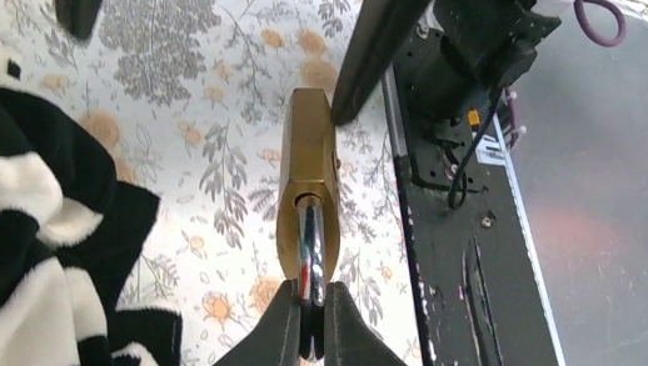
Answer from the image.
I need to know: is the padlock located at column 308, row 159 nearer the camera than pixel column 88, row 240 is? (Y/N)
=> Y.
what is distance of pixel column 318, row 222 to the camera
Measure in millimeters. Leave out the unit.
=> 133
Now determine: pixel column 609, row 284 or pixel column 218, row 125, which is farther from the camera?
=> pixel column 609, row 284
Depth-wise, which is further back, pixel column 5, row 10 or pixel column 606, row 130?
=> pixel column 606, row 130
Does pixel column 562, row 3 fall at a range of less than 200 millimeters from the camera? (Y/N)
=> N.
